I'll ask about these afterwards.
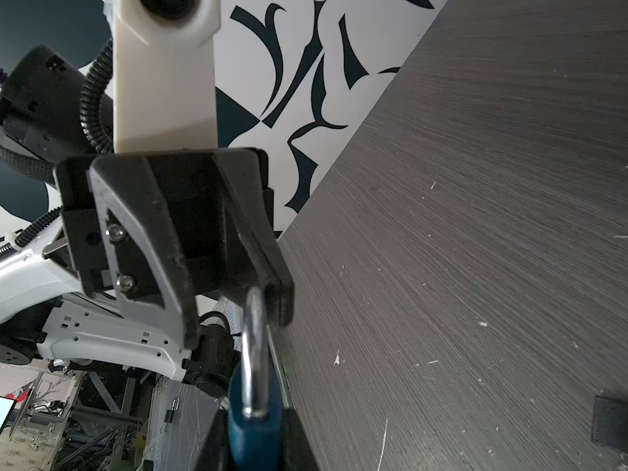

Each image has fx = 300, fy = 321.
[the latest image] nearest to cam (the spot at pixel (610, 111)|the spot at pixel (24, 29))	The spot at pixel (610, 111).
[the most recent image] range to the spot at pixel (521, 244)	0.32 meters.
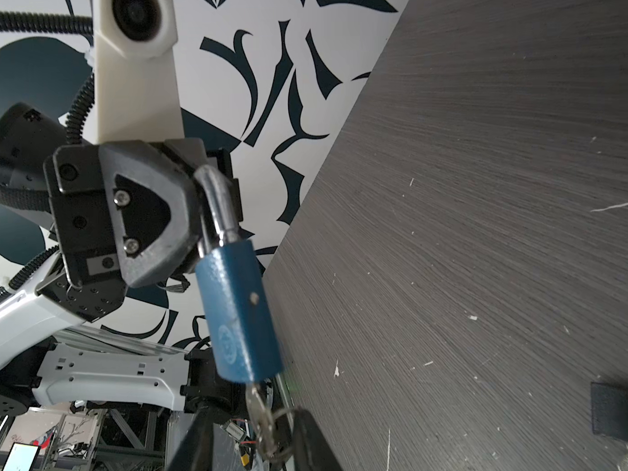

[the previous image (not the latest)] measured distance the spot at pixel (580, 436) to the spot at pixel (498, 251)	0.15 meters.
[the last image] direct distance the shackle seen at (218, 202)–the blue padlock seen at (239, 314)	0.03 meters.
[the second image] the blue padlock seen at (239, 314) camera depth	0.08 meters.
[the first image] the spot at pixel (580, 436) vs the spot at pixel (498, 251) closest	The spot at pixel (580, 436).
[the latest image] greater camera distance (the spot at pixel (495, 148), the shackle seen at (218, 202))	The spot at pixel (495, 148).
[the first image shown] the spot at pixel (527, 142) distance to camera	0.36 meters.
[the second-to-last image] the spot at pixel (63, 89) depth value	0.15 meters.
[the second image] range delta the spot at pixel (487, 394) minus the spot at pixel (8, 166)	0.11 meters.
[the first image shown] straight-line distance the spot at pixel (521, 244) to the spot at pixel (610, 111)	0.12 meters.
